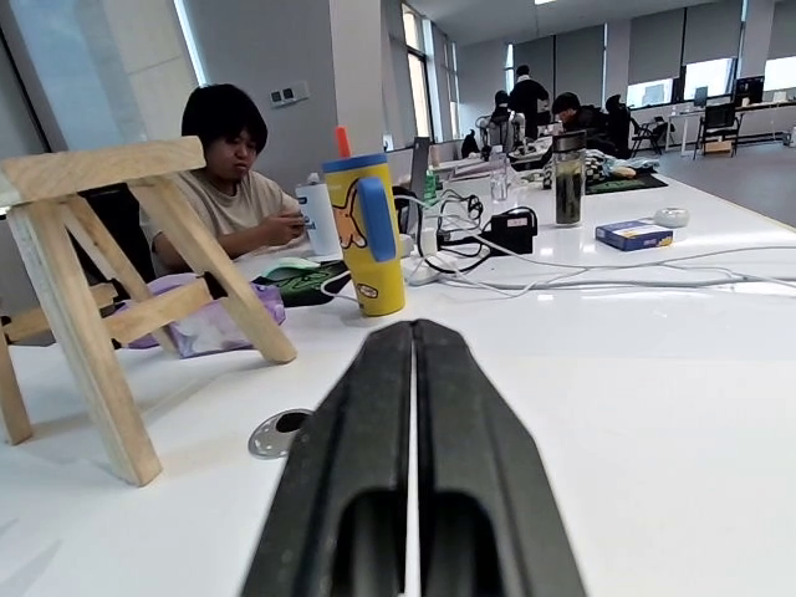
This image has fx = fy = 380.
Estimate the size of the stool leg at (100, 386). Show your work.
Actual size ~ 20.4 cm
Opposite edges: (30, 204), (139, 485)
Size in the image = sqrt((139 - 30)**2 + (485 - 204)**2) = 301 px
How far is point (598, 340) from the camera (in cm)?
37.7
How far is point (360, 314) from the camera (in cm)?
54.7
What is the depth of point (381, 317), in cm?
52.5
